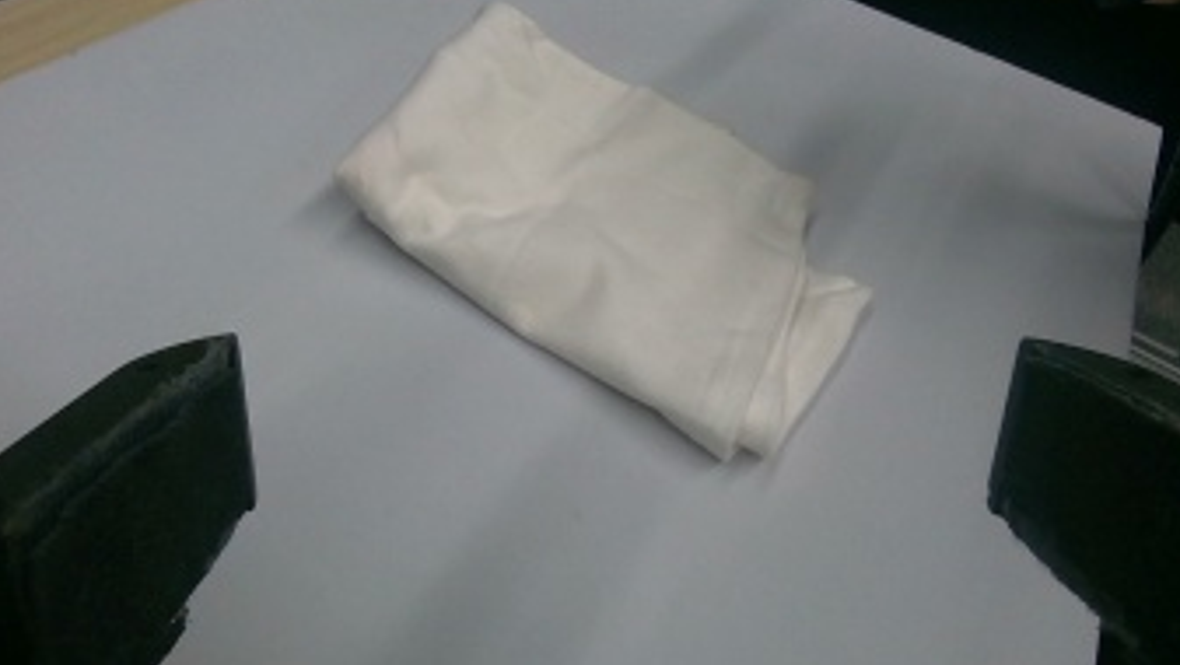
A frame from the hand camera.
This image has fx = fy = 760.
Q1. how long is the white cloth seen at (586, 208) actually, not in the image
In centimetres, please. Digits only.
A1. 21.1

